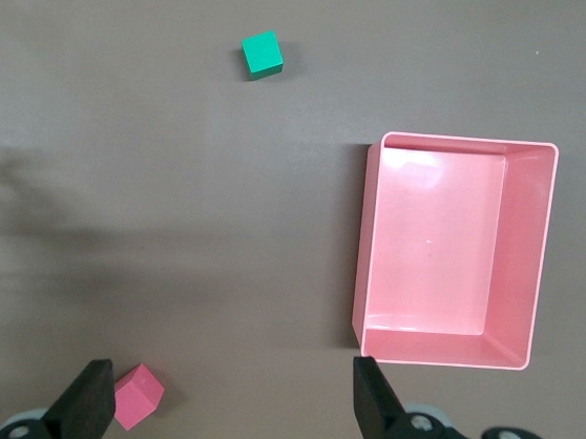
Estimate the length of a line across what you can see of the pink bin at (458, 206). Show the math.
True span ~ 25.5 cm
Edges: (360, 242), (542, 259)
Span in pixels = sqrt((542 - 360)**2 + (259 - 242)**2) = 183 px
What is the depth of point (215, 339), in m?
0.674
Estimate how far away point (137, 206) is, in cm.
65.0
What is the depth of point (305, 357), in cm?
67.7
